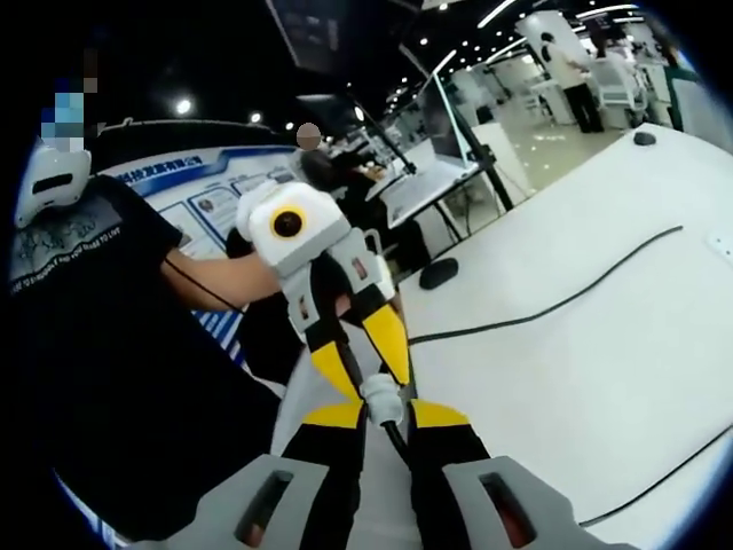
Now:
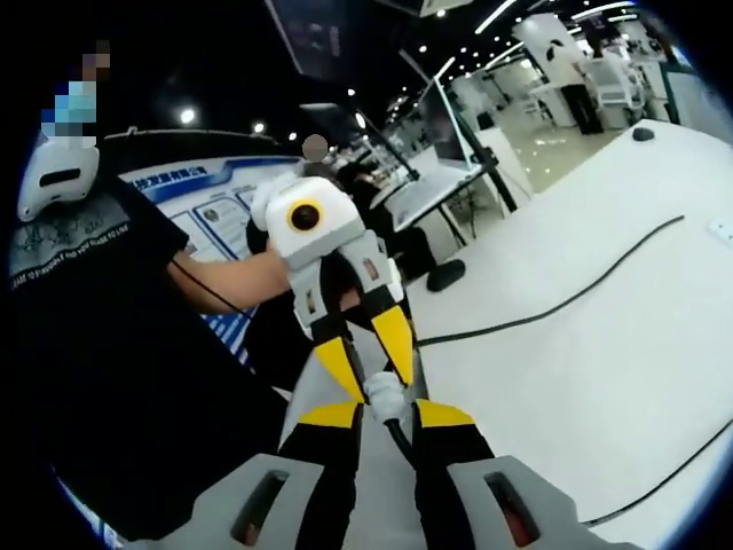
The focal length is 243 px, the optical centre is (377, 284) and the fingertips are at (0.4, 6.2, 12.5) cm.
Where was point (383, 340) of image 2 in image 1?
[376, 343]
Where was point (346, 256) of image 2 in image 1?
[334, 257]
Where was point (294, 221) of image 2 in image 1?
[278, 229]
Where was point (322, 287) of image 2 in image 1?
[313, 291]
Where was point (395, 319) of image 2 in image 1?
[387, 318]
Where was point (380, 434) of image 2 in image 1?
[377, 434]
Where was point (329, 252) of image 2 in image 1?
[317, 255]
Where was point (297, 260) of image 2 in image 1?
[285, 268]
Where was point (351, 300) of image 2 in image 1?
[343, 305]
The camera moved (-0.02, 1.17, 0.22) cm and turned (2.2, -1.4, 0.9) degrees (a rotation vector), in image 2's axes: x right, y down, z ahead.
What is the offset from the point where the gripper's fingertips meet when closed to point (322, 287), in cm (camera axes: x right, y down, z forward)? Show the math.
Same point in image 1: (313, 291)
Lens distortion: too large to triangulate
Depth ≈ 18.4 cm
Right of the camera = (x - centre x) * depth / focal length = (322 - 377) * 18.4 / 243 = -4.2 cm
Down from the camera = (y - centre y) * depth / focal length = (287 - 284) * 18.4 / 243 = 0.2 cm
From the fingertips = (right, down, depth) - fingertips = (-4.2, 0.2, 18.4) - (0.4, 6.2, 12.5) = (-4.6, -6.0, 5.9) cm
Between the fingers? no
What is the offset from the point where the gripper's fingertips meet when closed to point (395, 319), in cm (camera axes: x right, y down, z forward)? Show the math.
Same point in image 1: (387, 318)
Lens distortion: small
Without the rotation = (387, 318) rotated by (-2.2, 1.4, -0.9) degrees = (394, 327)
Disparity in y = 327 - 319 = 8 px, too small to triangulate
Depth ≈ 15.0 cm
Right of the camera = (x - centre x) * depth / focal length = (395 - 377) * 15.0 / 243 = 1.1 cm
Down from the camera = (y - centre y) * depth / focal length = (319 - 284) * 15.0 / 243 = 2.2 cm
From the fingertips = (right, down, depth) - fingertips = (1.1, 2.2, 15.0) - (0.4, 6.2, 12.5) = (0.7, -4.0, 2.5) cm
Between the fingers? no
